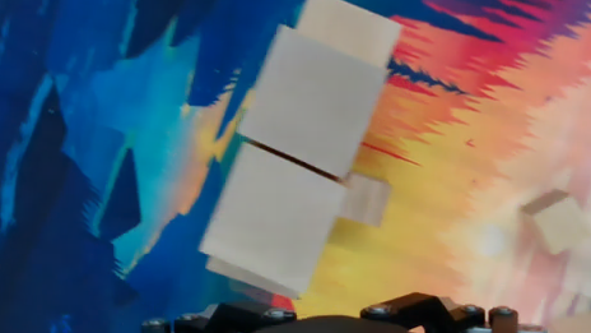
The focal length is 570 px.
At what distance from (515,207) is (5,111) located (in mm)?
368

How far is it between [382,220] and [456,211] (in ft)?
0.174

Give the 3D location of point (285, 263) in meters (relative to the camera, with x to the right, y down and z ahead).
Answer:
(-0.005, 0.049, 0.293)

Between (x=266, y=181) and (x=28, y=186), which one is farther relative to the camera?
(x=28, y=186)

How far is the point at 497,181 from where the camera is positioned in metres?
0.400

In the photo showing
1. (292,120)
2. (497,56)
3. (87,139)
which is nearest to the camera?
(292,120)

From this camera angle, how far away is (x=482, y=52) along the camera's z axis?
39.4 centimetres

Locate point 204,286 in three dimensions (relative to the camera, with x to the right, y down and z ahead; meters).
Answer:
(-0.065, 0.086, 0.422)

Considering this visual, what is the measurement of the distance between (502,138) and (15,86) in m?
0.346

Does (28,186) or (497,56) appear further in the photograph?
(28,186)

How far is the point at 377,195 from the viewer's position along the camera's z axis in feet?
1.245

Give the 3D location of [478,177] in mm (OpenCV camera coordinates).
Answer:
(130, 8, 401)

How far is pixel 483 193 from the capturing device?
1.317ft

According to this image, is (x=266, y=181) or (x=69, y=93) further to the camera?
(x=69, y=93)

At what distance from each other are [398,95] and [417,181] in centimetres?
6.3

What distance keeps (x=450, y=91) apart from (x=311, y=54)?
0.495 ft

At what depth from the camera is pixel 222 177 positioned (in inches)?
16.33

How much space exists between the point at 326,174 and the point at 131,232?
0.188 meters

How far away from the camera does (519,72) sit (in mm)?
393

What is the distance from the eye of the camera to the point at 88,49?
41.4 centimetres

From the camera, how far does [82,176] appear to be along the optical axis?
42.2 centimetres

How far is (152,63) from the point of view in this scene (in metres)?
0.412

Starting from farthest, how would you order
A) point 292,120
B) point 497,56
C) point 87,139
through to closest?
point 87,139
point 497,56
point 292,120
